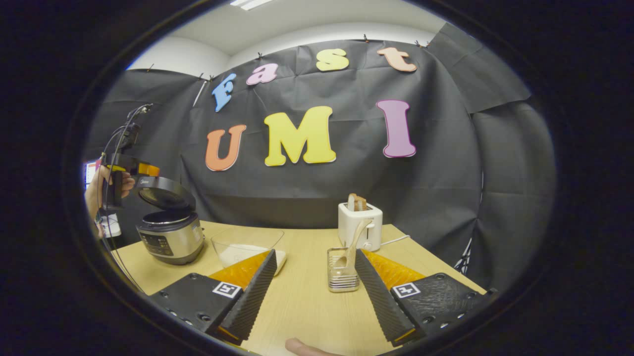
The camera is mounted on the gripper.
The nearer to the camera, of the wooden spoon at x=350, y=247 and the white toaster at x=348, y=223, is the wooden spoon.
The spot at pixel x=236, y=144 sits 0.811 m from the camera.
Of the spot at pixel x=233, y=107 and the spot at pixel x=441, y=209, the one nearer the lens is the spot at pixel x=441, y=209.
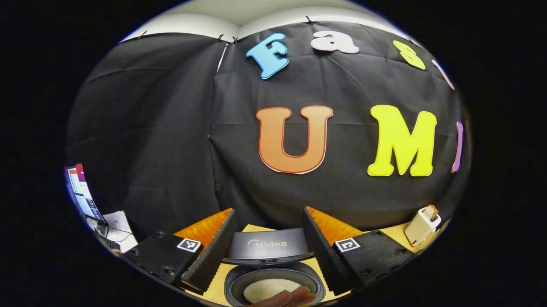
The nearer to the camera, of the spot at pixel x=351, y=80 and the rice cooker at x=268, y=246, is the rice cooker at x=268, y=246.
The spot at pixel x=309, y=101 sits 0.448 m from the camera.
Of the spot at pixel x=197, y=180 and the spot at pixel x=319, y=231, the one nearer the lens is the spot at pixel x=319, y=231.
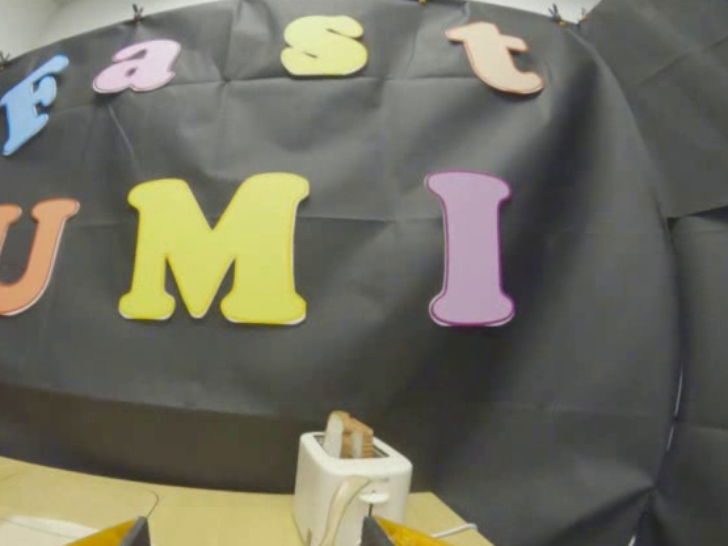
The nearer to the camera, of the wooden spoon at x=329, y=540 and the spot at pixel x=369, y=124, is the wooden spoon at x=329, y=540.
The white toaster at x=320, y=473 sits 0.459 m from the camera.
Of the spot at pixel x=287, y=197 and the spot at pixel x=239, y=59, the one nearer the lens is the spot at pixel x=287, y=197.
